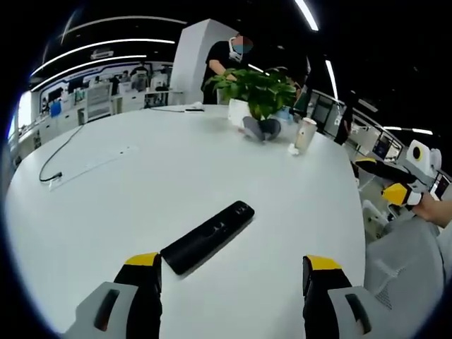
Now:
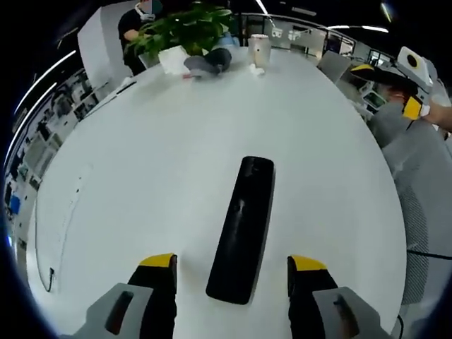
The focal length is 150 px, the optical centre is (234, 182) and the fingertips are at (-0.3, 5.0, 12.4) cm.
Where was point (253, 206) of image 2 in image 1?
[224, 231]
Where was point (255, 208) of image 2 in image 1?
[224, 232]
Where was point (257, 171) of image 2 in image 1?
[241, 212]
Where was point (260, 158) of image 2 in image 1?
[247, 206]
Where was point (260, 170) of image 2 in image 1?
[242, 210]
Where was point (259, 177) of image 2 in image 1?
[238, 213]
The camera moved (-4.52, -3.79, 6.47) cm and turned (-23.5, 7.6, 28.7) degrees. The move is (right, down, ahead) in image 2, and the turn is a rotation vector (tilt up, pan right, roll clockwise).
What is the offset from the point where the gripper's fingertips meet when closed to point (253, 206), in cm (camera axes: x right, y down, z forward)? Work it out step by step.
In image 1: (224, 231)
Lens distortion: small
Without the rotation = (224, 231) rotated by (23.5, -7.6, -28.7) degrees = (214, 174)
Shift in x = 214 − 253 = -39 px
Pixels from centre = 214 − 234 = -20 px
Depth = (focal length × move right − pixels from centre × move ahead) ÷ shift = (150 × (-4.52) − (-20) × 6.47) ÷ (-39) = (-678 − (-129.4)) ÷ (-39) = -548.6 ÷ (-39) = 14.1 cm
Right of the camera = (x − centre x) × depth ÷ focal length = (253 − 234) × 14.1 ÷ 150 = 1.8 cm
Down from the camera = (y − centre y) × depth ÷ focal length = (206 − 182) × 14.1 ÷ 150 = 2.3 cm
Offset = (right, down, depth) − fingertips = (1.8, 2.3, 14.1) − (-0.3, 5.0, 12.4) = (2.1, -2.7, 1.7) cm
Between the fingers? no
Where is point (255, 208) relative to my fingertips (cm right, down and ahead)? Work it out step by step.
In image 1: (224, 232)
Lens distortion: small
Without the rotation = (224, 232) rotated by (23.5, -7.6, -28.7) degrees = (215, 175)
Shift in x = 215 − 255 = -40 px
Pixels from centre = 215 − 234 = -19 px
Depth = (focal length × move right − pixels from centre × move ahead) ÷ shift = (150 × (-4.52) − (-19) × 6.47) ÷ (-40) = (-678 − (-122.93)) ÷ (-40) = -555.07 ÷ (-40) = 13.9 cm
Right of the camera = (x − centre x) × depth ÷ focal length = (255 − 234) × 13.9 ÷ 150 = 1.9 cm
Down from the camera = (y − centre y) × depth ÷ focal length = (208 − 182) × 13.9 ÷ 150 = 2.4 cm
Offset = (right, down, depth) − fingertips = (1.9, 2.4, 13.9) − (-0.3, 5.0, 12.4) = (2.2, -2.6, 1.5) cm
Between the fingers? no
